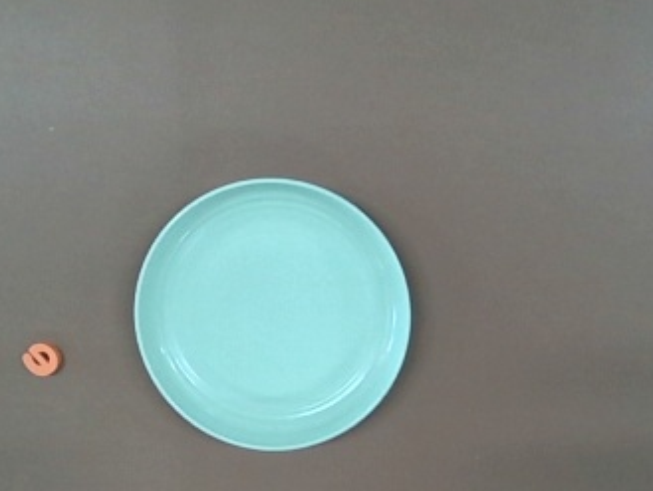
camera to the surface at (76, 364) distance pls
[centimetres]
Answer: 58.2 cm
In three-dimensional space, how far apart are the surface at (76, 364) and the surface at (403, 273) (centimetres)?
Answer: 26.0 cm
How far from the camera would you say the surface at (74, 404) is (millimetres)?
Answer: 585 mm
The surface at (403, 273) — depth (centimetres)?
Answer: 56.8 cm
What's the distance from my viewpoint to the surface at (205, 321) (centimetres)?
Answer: 57.0 cm
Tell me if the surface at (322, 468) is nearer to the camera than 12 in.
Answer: No
